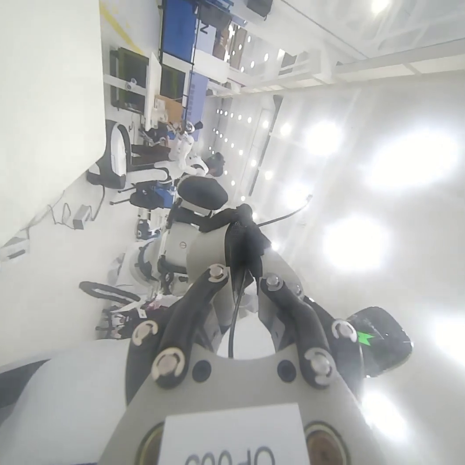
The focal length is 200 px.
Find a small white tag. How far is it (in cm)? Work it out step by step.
Position in the image: (268, 435)
Endpoints: (163, 434), (304, 434)
Apparent span = 304 - 163 = 141 px
Real span ≈ 3.4 cm
Distance = focal length · real span / apparent span = 200 · 3.4 / 141 = 4.8 cm
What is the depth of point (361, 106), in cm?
418.4
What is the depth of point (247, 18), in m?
4.266
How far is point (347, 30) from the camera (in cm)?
429.4
